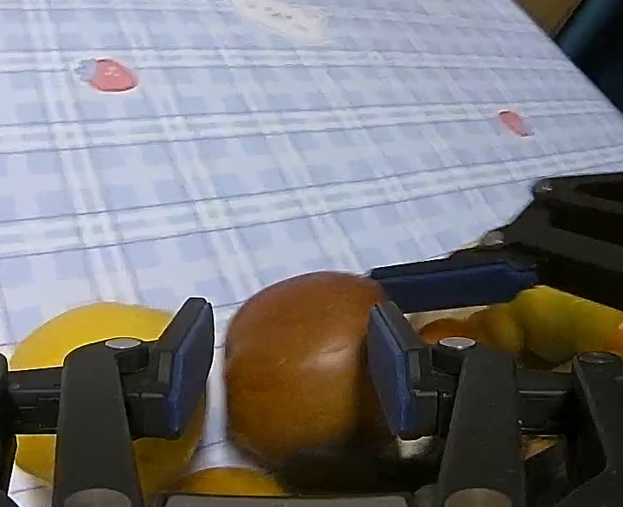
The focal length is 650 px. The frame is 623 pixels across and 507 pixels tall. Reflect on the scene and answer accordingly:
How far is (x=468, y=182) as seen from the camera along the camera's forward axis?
12.17 inches

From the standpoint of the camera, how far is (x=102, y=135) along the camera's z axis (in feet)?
0.763

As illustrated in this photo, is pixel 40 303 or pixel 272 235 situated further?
pixel 272 235

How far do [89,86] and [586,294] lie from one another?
0.662ft

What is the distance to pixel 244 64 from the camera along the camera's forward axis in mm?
297

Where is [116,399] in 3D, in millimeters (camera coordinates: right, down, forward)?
(-27, 21, 85)

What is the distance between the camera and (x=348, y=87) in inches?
12.56

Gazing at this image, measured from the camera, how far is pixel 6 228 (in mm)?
190

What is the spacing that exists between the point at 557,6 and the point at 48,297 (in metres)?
0.603

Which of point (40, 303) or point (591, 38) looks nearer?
point (40, 303)

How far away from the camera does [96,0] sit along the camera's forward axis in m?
0.284

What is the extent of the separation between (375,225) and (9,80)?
0.160 m

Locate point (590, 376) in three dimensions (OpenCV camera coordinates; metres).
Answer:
(0.041, 0.019, 0.088)

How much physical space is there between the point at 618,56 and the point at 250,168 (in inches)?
21.63

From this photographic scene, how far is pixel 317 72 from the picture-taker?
31.8 cm

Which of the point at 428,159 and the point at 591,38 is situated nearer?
the point at 428,159

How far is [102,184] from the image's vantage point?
21.9cm

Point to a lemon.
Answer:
(91,325)
